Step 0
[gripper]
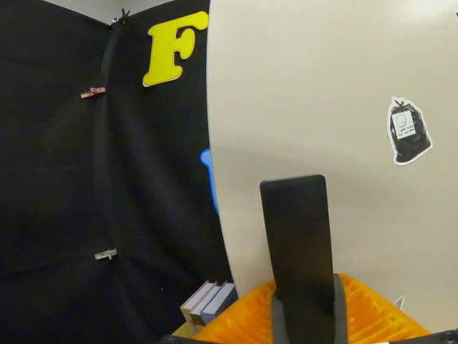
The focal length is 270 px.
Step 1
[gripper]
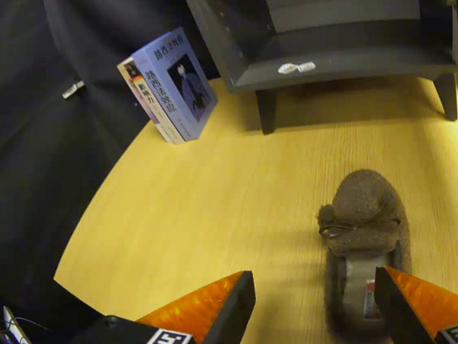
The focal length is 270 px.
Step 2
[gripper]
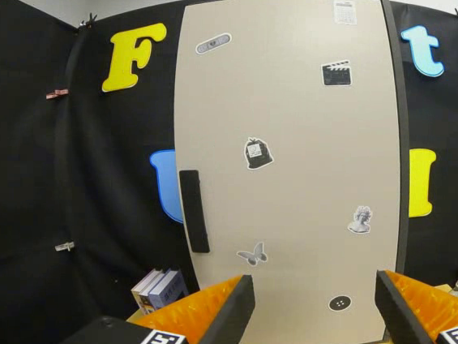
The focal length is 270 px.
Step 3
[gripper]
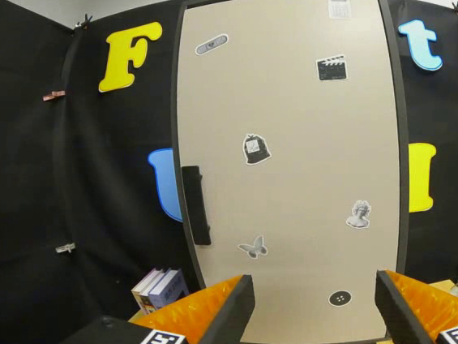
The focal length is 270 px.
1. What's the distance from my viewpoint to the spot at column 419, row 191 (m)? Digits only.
0.828
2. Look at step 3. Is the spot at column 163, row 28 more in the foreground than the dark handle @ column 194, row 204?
No.
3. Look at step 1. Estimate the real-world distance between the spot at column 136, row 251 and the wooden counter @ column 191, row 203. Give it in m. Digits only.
0.134
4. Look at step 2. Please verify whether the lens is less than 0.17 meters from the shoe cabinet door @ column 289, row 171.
No.
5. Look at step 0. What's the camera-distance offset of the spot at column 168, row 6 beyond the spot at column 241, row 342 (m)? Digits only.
0.922
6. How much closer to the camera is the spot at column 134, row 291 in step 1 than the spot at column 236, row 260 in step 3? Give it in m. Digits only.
0.081
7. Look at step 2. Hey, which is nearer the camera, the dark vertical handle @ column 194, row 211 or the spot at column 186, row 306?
spot at column 186, row 306
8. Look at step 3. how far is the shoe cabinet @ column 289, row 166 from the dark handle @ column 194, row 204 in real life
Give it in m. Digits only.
0.168
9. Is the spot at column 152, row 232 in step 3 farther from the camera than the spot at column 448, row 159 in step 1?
Yes.
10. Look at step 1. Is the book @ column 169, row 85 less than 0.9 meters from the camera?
Yes.
